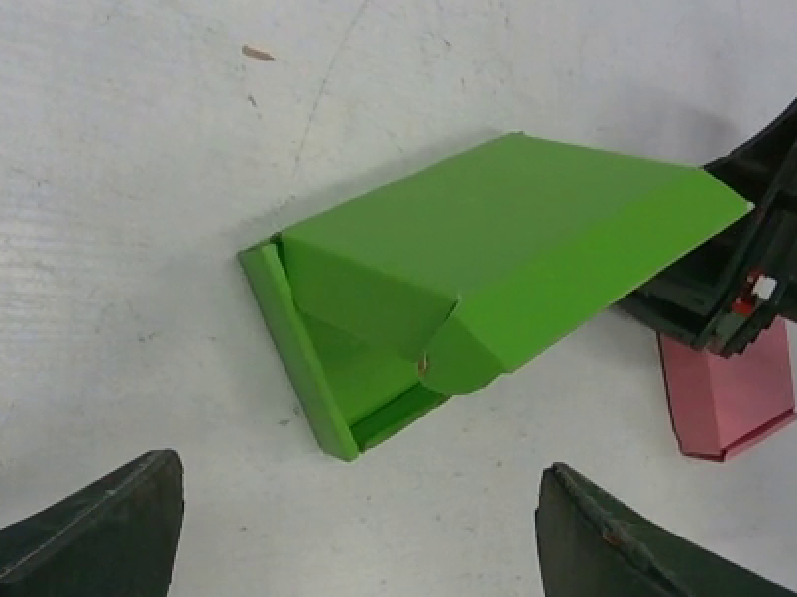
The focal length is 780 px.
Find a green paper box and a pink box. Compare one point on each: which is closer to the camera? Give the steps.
Green paper box: pixel (415, 292), depth: about 21.0 cm
Pink box: pixel (728, 401), depth: about 40.3 cm
Depths: 21.0 < 40.3
Answer: green paper box
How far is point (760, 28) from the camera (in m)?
0.461
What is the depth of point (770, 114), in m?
0.468
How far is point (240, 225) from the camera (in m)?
0.273
